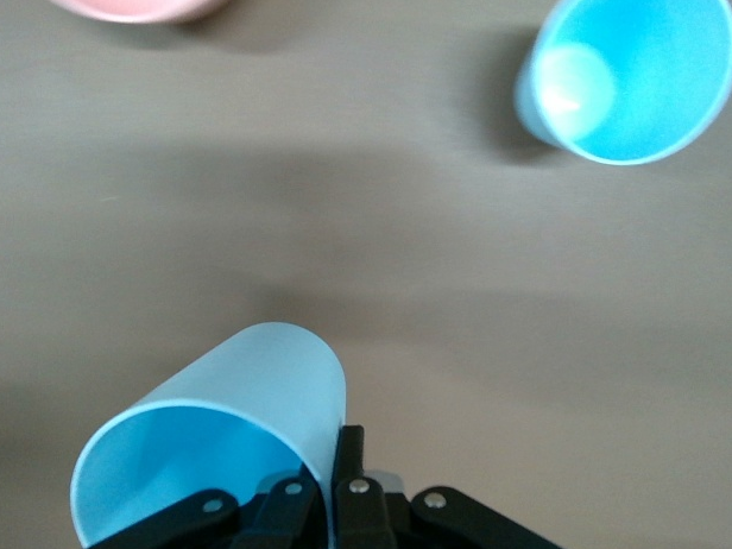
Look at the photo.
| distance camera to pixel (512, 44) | 0.263 m |
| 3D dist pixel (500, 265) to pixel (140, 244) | 0.242 m |
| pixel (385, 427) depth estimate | 0.332 m |
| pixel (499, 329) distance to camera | 0.306 m |
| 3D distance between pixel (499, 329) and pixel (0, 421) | 0.391 m |
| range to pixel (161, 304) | 0.325 m |
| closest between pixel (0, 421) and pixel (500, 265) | pixel (500, 265) |
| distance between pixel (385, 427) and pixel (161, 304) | 0.183 m |
